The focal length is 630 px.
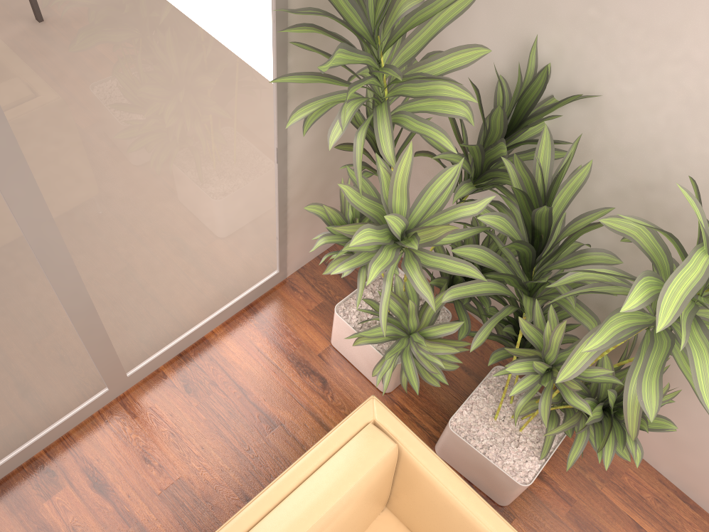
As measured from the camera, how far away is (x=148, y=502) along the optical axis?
104 inches

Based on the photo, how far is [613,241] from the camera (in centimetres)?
246

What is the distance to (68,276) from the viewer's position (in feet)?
7.17

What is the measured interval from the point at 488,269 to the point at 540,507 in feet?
3.75

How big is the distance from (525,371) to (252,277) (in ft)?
5.58

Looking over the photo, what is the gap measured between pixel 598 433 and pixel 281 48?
5.65ft

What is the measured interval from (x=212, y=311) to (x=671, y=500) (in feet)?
7.75

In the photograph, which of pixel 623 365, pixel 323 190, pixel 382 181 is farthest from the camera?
pixel 323 190

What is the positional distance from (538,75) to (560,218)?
48 centimetres

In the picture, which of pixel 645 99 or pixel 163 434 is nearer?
pixel 645 99

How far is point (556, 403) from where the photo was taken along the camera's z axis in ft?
8.08

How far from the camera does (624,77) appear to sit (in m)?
2.10

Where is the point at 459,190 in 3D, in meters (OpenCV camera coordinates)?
(0.38, -0.27, 2.28)

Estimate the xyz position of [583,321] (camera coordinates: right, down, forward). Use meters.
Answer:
(0.76, 0.18, 2.07)

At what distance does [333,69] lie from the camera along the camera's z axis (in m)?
2.59

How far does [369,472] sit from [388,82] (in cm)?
125

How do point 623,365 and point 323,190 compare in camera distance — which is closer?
point 623,365

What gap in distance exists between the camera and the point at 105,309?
2453 mm

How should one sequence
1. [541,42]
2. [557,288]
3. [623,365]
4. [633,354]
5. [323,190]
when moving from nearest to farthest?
[557,288] < [541,42] < [623,365] < [633,354] < [323,190]

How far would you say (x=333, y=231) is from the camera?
2270mm

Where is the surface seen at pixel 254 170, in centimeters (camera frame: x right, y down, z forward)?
(-41, -39, 261)

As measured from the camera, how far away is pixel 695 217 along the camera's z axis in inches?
84.9

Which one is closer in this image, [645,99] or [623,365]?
[645,99]
